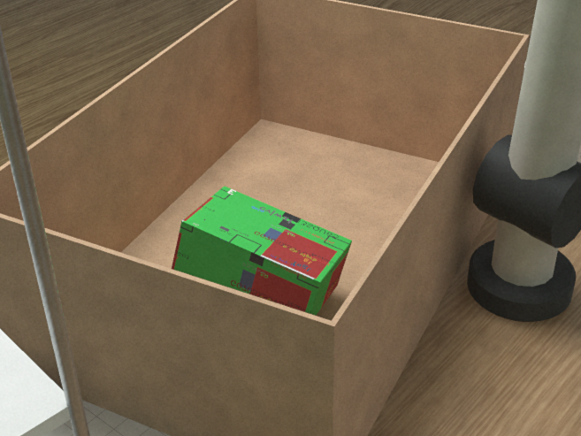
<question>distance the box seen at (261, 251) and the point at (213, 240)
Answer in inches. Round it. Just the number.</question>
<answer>2</answer>
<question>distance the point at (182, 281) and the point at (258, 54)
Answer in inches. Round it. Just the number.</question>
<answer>26</answer>
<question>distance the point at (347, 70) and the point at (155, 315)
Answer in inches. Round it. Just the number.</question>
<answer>24</answer>
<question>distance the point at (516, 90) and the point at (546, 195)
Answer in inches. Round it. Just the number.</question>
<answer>10</answer>
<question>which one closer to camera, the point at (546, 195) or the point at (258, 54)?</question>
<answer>point at (546, 195)</answer>
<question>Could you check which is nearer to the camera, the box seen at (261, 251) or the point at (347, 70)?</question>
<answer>box seen at (261, 251)</answer>
